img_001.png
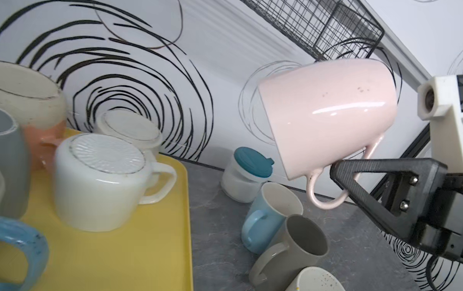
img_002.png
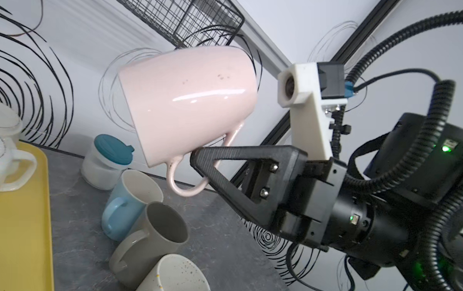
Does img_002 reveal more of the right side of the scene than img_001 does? yes
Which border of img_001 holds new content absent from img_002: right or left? left
